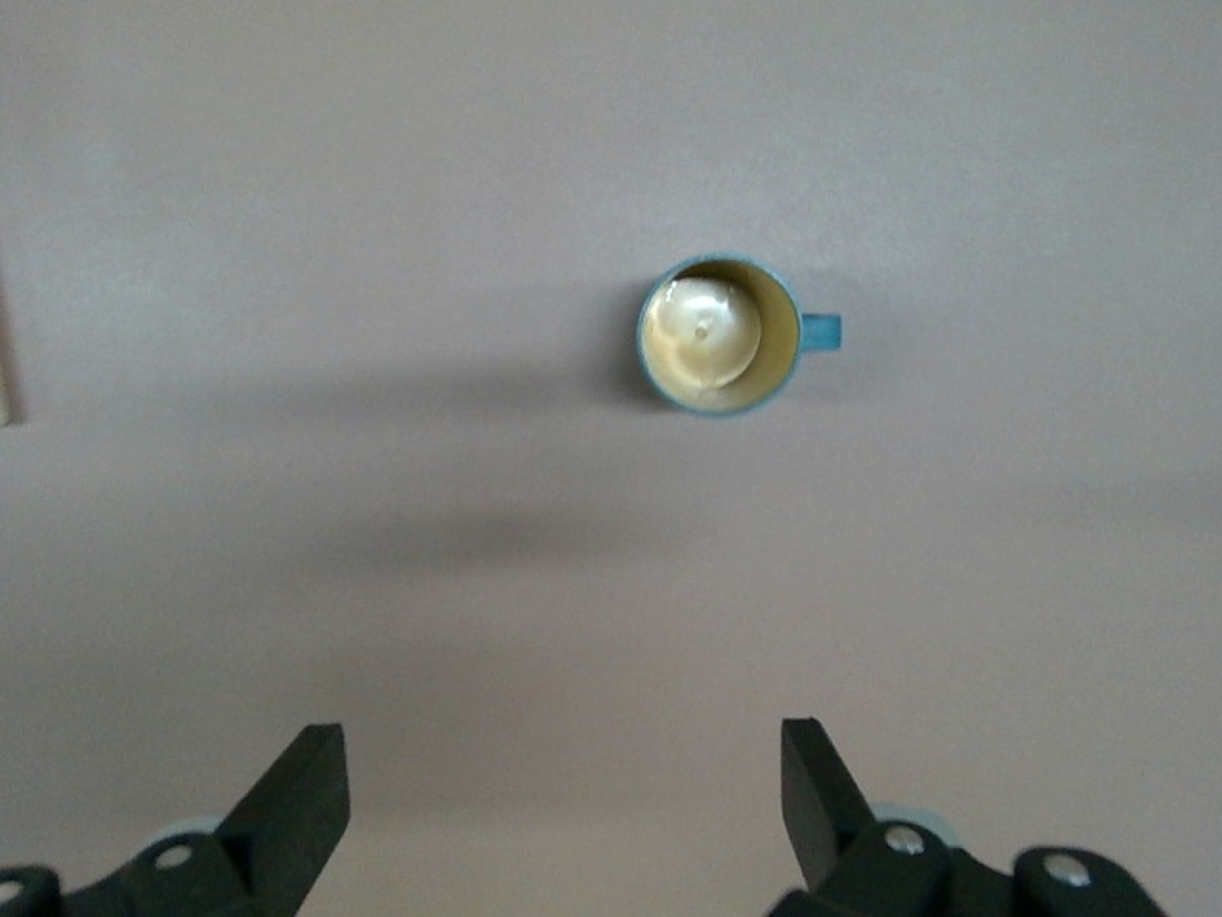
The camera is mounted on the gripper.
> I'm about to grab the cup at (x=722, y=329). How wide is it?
9.6 cm
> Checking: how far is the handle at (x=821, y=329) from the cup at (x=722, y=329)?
6.3 cm
